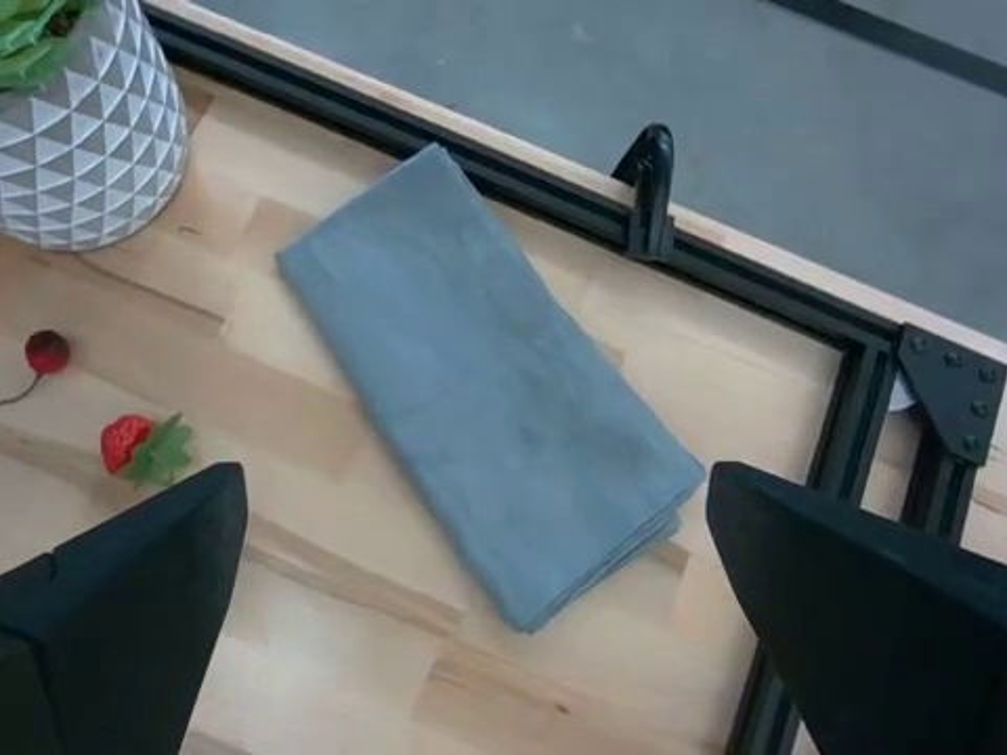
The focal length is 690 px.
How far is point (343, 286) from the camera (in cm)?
36.8
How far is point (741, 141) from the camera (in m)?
1.383
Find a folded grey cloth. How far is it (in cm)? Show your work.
Position in the image: (483, 412)
Edge pixels: (356, 198), (619, 566)
Apparent size = √((619 − 356)² + (566 − 198)²) = 452 px
Real size ≈ 23.8 cm
Depth = focal length × real size / apparent size = 690 × 23.8 / 452 = 36.3 cm
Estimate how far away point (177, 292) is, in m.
0.375
